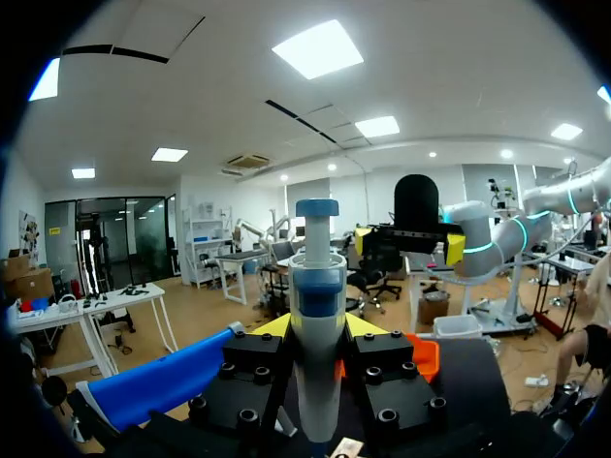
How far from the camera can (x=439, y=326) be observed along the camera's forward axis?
1.331m

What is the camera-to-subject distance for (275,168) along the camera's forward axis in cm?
466.9

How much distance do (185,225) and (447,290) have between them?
5.398 metres

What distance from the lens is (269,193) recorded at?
6.280 meters

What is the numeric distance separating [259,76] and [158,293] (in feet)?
6.956

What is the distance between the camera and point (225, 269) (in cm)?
390.9

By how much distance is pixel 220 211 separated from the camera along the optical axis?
15.839ft

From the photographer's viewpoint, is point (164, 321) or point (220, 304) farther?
point (220, 304)

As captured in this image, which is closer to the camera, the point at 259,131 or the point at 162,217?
the point at 259,131

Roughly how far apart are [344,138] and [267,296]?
2873 mm

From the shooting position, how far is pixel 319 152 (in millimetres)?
3990

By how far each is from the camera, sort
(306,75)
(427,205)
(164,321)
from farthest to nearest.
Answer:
(164,321) > (306,75) > (427,205)

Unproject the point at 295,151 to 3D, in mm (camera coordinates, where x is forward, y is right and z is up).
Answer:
(3840, -210, 1523)

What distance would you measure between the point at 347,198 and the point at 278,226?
264.2cm

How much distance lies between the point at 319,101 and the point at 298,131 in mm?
865

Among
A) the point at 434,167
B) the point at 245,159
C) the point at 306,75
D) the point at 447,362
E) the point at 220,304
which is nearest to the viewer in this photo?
the point at 447,362

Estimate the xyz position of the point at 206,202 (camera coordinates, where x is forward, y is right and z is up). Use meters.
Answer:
(4.466, -2.361, 0.638)

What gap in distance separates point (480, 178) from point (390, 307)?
411.8cm

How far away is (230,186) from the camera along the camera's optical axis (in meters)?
5.186

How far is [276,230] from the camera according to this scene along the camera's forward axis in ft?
10.945

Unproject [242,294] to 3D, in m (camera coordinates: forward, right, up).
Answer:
(3.022, -0.993, -1.027)

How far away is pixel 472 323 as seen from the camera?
117.5cm

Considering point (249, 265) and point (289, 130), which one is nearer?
point (289, 130)
